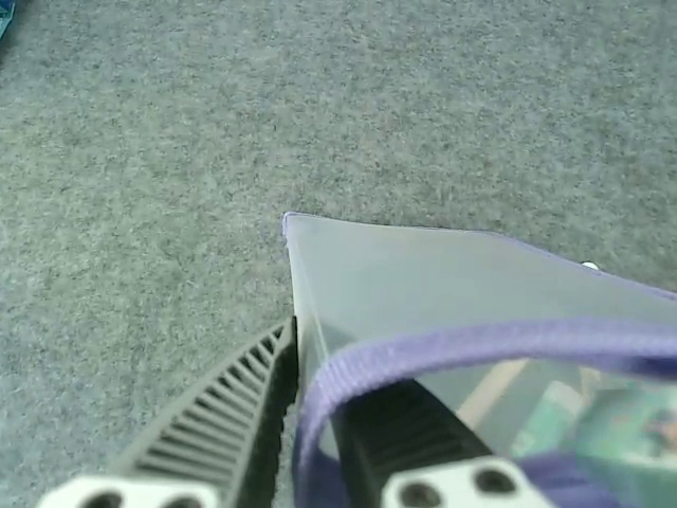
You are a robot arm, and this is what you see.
How much is the distance from the surface at (373,60) to the surface at (465,471)? Give it in centimetres. About 33.6 centimeters
How much is the distance from the surface at (29,89) to the surface at (147,304)? Give it in centimetres. About 18.8 centimeters
How much is the distance from the surface at (219,83) to the surface at (363,359)? Give it in centimetres. About 29.8 centimeters
Please report the distance between the lens and the surface at (248,372). Give it in centimetres. About 10.7 centimeters
The surface at (219,83) closer than the surface at (465,471)? Yes or no? No
Is the surface at (147,304) less than 10 centimeters out from the lens? Yes or no? No
Looking at this photo, what's the depth of the surface at (373,60)? Give it in centimetres. About 35.9 centimeters
Tell me the distance between the camera and the surface at (363,359). Give it in centimetres. About 9.9 centimeters
